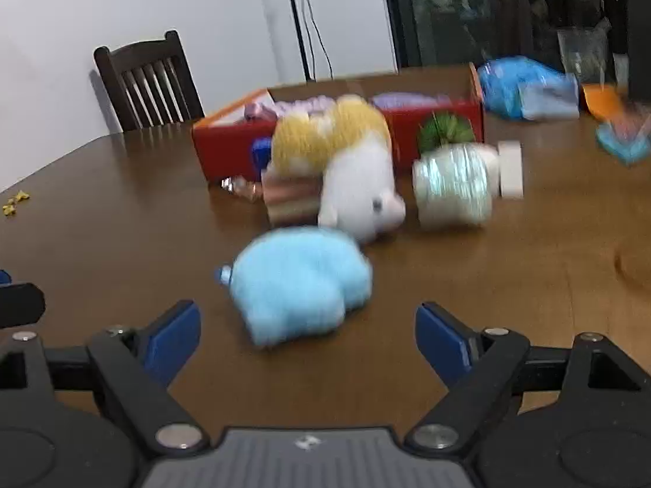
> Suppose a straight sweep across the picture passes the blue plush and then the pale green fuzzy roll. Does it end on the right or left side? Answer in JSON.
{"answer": "right"}
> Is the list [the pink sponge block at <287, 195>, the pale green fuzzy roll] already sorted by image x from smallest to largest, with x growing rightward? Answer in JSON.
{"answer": "yes"}
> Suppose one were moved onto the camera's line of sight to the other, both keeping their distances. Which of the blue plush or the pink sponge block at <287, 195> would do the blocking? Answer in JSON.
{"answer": "the blue plush"}
